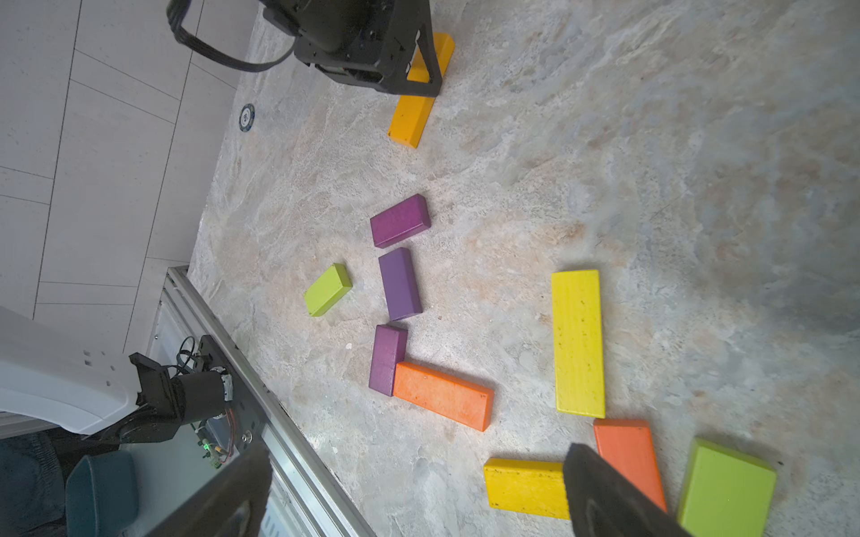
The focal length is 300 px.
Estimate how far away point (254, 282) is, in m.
0.451
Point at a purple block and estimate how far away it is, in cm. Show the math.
Pixel: (401, 220)
Edges: (392, 206), (407, 237)
Span in pixels = sqrt((407 - 392)**2 + (237 - 206)**2) = 34 px
Real span ~ 3.3 cm
Distance from the camera = focal length * real span / span in pixels = 300 * 3.3 / 34 = 29.1 cm
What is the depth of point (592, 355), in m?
0.199
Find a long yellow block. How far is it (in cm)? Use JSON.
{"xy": [524, 483], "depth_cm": 21.9}
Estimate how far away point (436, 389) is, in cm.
26.1
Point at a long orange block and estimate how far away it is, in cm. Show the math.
Pixel: (455, 398)
Edges: (394, 378), (491, 411)
Span in pixels = sqrt((491 - 394)**2 + (411 - 378)**2) = 102 px
Real span ~ 9.2 cm
Distance from the camera = focal length * real span / span in pixels = 300 * 9.2 / 102 = 27.1 cm
